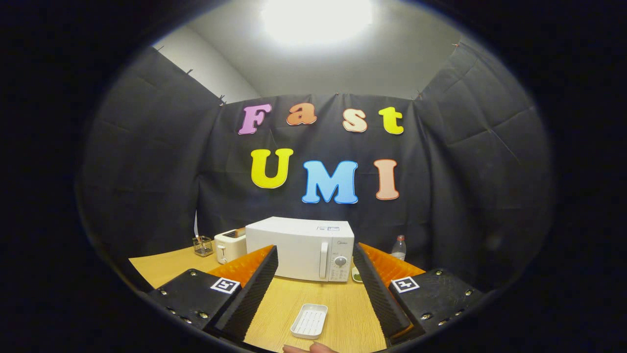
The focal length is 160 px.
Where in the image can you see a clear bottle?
(399,248)

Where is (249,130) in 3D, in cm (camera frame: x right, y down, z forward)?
(-55.3, -48.0, 114.2)

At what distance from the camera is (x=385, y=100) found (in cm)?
113.5

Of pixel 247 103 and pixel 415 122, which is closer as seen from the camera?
pixel 415 122

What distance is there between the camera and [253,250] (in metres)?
0.527

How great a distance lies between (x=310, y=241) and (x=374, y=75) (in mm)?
2584

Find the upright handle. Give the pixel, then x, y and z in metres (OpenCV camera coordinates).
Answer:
(323, 260), at (0.017, 0.300, 0.483)

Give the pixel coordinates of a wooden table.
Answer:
[161, 267]

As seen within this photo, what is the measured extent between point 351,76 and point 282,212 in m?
2.352

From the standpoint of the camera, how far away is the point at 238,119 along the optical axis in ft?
3.833

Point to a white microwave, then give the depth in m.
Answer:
(293,248), 0.511 m

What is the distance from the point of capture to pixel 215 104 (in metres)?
1.158

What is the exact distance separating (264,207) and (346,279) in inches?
28.73

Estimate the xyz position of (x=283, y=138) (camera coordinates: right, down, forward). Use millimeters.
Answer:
(-252, -370, 1107)

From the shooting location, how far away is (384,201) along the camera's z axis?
957 millimetres

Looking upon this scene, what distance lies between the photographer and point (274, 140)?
110.9cm

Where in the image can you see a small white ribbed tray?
(309, 320)

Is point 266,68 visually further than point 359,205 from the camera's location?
Yes

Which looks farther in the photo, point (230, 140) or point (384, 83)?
point (384, 83)

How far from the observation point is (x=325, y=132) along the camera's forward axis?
109.4 cm

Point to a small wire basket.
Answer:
[203,245]

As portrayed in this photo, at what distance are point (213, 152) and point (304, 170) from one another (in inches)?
31.05

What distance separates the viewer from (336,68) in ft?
5.867
